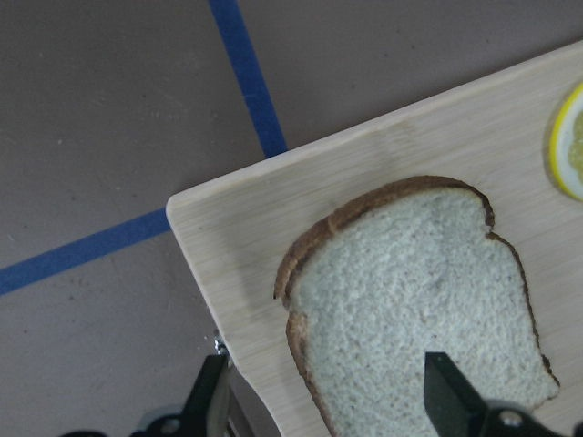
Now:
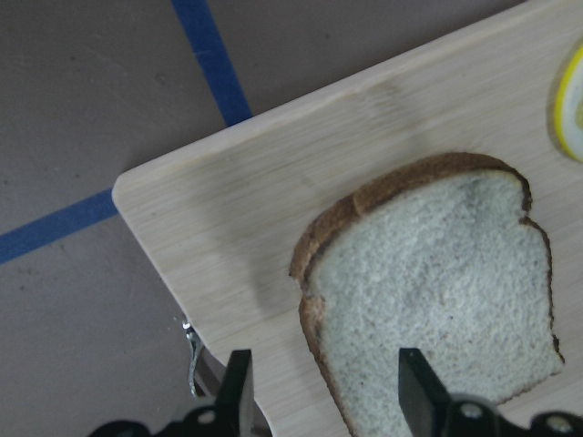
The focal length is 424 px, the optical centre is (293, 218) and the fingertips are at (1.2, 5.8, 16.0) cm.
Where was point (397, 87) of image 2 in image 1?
[413, 127]
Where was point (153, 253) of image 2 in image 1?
[196, 265]
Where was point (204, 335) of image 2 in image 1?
[234, 351]
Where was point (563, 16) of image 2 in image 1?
[550, 74]
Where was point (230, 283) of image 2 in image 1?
[262, 298]
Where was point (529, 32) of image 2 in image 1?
[522, 86]
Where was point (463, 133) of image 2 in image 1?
[470, 169]
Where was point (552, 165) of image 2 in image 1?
[552, 201]
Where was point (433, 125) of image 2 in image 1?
[444, 160]
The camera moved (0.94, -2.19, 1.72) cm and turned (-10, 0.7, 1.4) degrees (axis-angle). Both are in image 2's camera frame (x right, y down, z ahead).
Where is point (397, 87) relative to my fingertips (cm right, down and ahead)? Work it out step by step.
Match in image 1: (413, 127)
Lens distortion: small
Without the rotation = (413, 127) rotated by (10, -0.7, -1.4) degrees = (411, 43)
Parallax in y = 43 − 87 = -44 px
Pixels from centre = 43 − 218 = -175 px
Depth = (focal length × move down − pixels from centre × move ahead) ÷ parallax = (424 × (-2.19) − (-175) × 1.72) ÷ (-44) = (-928.56 − (-301)) ÷ (-44) = -627.56 ÷ (-44) = 14.3 cm
Right of the camera = (x − centre x) × depth ÷ focal length = (397 − 293) × 14.3 ÷ 424 = 3.5 cm
Down from the camera = (y − centre y) × depth ÷ focal length = (87 − 218) × 14.3 ÷ 424 = -4.4 cm
From the fingertips = (right, down, depth) − fingertips = (3.5, -4.4, 14.3) − (1.2, 5.8, 16.0) = (2.3, -10.2, -1.7) cm
Would the fingertips close on that exact spot? no
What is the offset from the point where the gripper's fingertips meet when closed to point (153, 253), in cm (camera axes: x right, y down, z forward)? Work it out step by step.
Match in image 1: (196, 265)
Lens distortion: small
Without the rotation = (196, 265) rotated by (10, -0.7, -1.4) degrees = (191, 193)
Parallax in y = 193 − 253 = -60 px
Pixels from centre = 193 − 218 = -25 px
Depth = (focal length × move down − pixels from centre × move ahead) ÷ parallax = (424 × (-2.19) − (-25) × 1.72) ÷ (-60) = (-928.56 − (-43)) ÷ (-60) = -885.56 ÷ (-60) = 14.8 cm
Right of the camera = (x − centre x) × depth ÷ focal length = (153 − 293) × 14.8 ÷ 424 = -4.9 cm
Down from the camera = (y − centre y) × depth ÷ focal length = (253 − 218) × 14.8 ÷ 424 = 1.2 cm
From the fingertips = (right, down, depth) − fingertips = (-4.9, 1.2, 14.8) − (1.2, 5.8, 16.0) = (-6.1, -4.6, -1.2) cm
Would the fingertips close on that exact spot? no
